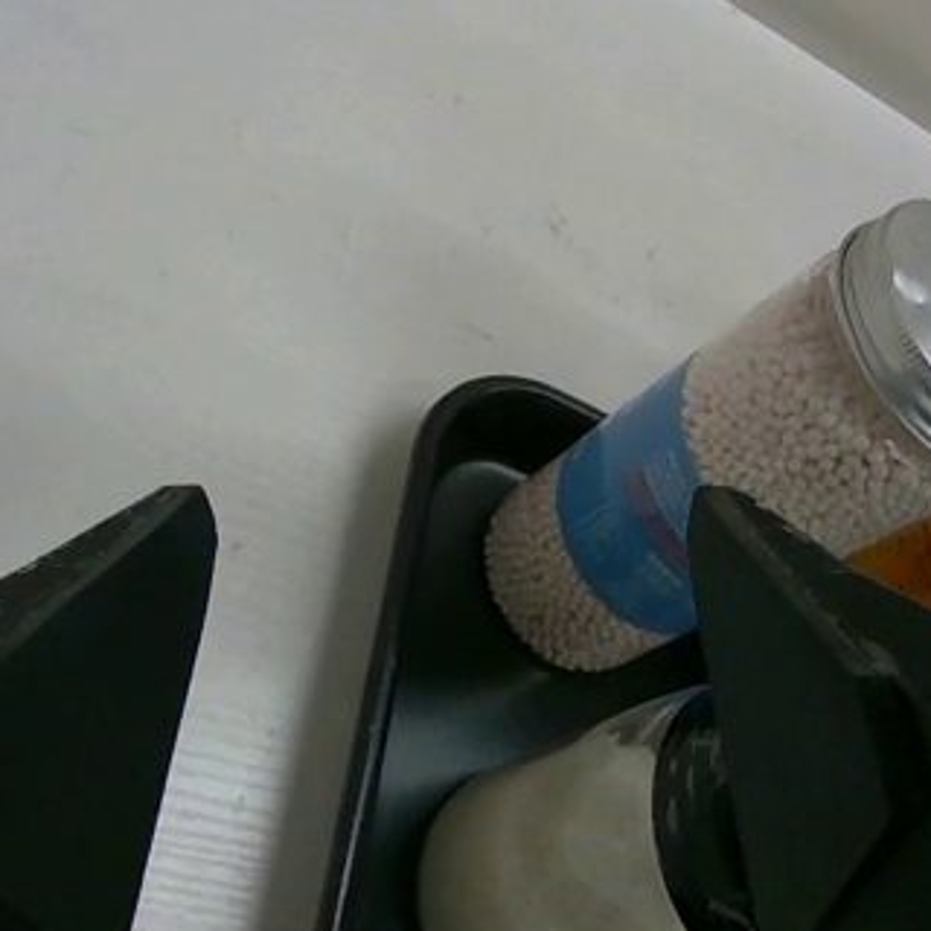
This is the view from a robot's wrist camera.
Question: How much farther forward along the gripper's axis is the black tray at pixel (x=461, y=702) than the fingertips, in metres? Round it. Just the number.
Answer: 0.04

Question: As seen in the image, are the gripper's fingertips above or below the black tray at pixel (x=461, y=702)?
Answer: above

